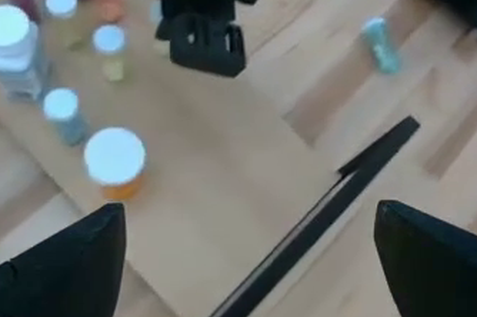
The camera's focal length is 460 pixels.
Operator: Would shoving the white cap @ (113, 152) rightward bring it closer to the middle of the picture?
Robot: yes
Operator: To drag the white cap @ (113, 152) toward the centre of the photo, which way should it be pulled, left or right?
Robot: right
